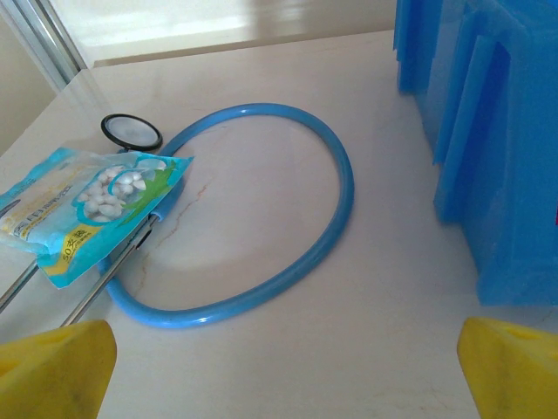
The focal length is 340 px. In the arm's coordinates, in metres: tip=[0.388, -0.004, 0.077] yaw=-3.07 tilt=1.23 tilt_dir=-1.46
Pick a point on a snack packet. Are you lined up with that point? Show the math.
Snack packet: pixel (87, 201)
Going straight down, the gripper lands at: (304, 404)
Offset right in the picture ≈ -0.114 m
Offset up in the picture ≈ 0.096 m
Picture right, in the arm's axes = (cos(yaw), sin(yaw)) = (cos(-3.07), sin(-3.07)) = (-0.997, -0.072)
Picture up, in the arm's axes = (-sin(yaw), cos(yaw)) = (0.072, -0.997)
Move = offset right * picture right + offset up * picture up = -0.114 * (-0.997, -0.072) + 0.096 * (0.072, -0.997) = (0.121, -0.088) m
Goal = tip + move = (0.388, -0.004) + (0.121, -0.088) = (0.509, -0.092) m
Distance to move = sqrt(0.121^2 + (-0.088)^2) = 0.150 m
Lined up (within 0.02 m)? 0.150 >= 0.02, so no
